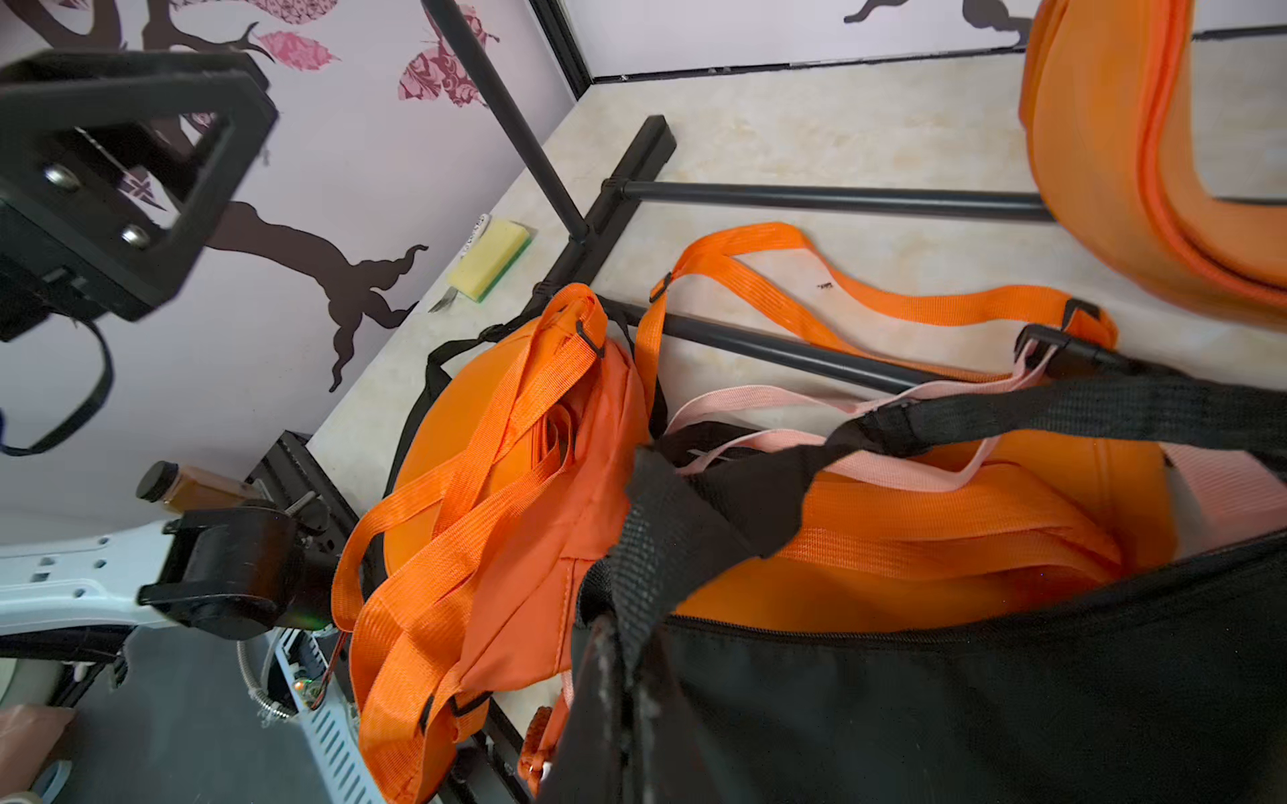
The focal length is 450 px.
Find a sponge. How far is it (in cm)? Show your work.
Pixel: (507, 238)
Edge pixels: (462, 292), (516, 223)
Apparent span = sqrt((516 - 462)^2 + (292 - 223)^2) = 88 px
Actual span: about 11.7 cm
Distance = focal length * actual span / apparent span = 450 * 11.7 / 88 = 59.8 cm
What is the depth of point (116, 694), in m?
0.526
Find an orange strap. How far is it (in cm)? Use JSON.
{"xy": [1016, 303], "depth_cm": 32.2}
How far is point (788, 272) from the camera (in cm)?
42.7
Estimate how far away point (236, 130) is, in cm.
17.1
